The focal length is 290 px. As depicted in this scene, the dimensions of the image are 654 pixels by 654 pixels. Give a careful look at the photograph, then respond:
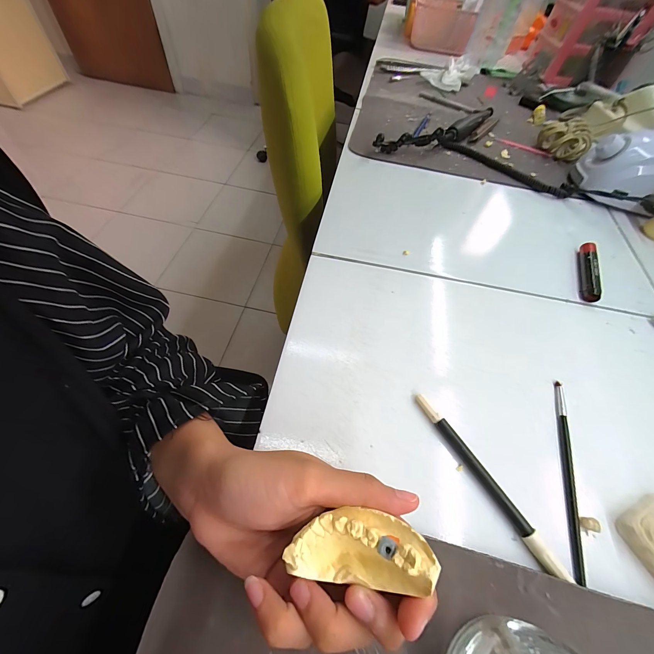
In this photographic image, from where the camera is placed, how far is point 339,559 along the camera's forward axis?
137mm

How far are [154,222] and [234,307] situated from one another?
23.96 inches

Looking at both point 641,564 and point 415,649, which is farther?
point 641,564

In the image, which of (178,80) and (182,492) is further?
(178,80)

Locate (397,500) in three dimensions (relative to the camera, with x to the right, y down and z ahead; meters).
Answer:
(0.036, 0.088, 0.149)

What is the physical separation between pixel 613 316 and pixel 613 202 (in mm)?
209

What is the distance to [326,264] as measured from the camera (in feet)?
1.060

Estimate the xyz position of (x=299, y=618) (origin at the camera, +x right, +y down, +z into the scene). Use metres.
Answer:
(-0.012, 0.125, 0.125)

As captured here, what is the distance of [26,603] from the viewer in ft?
0.580

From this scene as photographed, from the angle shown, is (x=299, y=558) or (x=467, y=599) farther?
(x=467, y=599)

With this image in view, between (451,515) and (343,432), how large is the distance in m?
0.090

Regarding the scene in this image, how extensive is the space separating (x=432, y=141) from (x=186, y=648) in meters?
0.587

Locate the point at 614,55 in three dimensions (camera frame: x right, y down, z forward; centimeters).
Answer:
(55.6, -52.6, 56.5)

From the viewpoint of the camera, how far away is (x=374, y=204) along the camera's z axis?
1.593 ft

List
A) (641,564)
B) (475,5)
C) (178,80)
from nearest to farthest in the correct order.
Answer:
(641,564) < (475,5) < (178,80)

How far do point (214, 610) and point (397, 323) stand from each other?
238mm

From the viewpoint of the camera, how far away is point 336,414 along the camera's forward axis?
0.230m

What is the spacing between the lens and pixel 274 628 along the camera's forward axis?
0.391 feet

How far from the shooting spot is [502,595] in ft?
0.566

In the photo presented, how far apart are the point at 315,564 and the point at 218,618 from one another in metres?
0.082

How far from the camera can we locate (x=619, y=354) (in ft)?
0.920

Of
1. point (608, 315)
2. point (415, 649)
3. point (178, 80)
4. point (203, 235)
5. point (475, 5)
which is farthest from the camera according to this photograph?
point (178, 80)

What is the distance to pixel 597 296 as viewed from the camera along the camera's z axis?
1.016ft
